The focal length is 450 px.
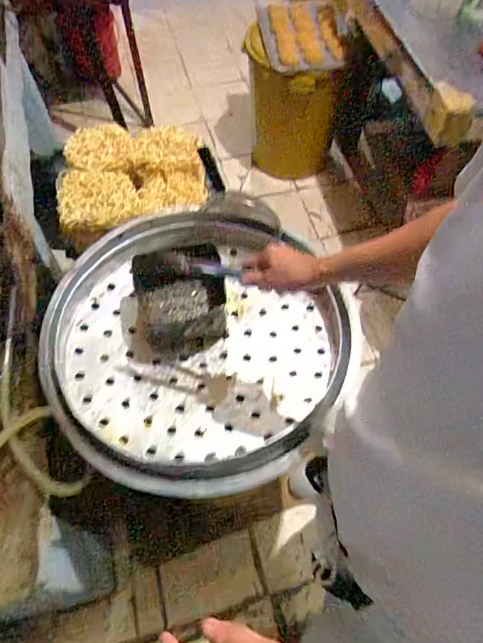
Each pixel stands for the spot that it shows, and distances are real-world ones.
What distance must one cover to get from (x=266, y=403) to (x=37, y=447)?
429mm

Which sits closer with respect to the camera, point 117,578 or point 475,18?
point 117,578

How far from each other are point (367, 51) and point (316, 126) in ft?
1.19

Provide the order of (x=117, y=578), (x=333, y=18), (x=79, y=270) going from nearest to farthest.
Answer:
(x=79, y=270), (x=117, y=578), (x=333, y=18)

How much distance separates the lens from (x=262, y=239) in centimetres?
109.3

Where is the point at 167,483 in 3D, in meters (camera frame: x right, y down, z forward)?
(-0.128, 0.283, 0.792)

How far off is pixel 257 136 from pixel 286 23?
45.8 cm

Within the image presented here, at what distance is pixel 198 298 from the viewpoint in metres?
1.03

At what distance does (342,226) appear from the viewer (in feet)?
7.13

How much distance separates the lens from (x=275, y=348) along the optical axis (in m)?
0.99

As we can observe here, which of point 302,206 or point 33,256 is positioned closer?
point 33,256

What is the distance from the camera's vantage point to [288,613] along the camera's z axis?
125.3 cm

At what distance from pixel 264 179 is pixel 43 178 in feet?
3.21

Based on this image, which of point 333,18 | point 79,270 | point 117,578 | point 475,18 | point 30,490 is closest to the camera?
point 30,490

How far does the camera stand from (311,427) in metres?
0.84

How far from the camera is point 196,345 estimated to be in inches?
38.97

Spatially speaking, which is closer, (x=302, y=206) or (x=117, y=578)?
(x=117, y=578)

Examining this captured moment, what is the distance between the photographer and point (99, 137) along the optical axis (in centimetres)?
119.9

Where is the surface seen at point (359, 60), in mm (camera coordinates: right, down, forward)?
(518, -1150, 2000)

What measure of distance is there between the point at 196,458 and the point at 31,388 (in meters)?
0.34

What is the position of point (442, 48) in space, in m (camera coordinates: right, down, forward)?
(0.661, -0.896, 1.489)

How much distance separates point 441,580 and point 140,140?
117.3 centimetres

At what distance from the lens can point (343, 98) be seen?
210.8 centimetres
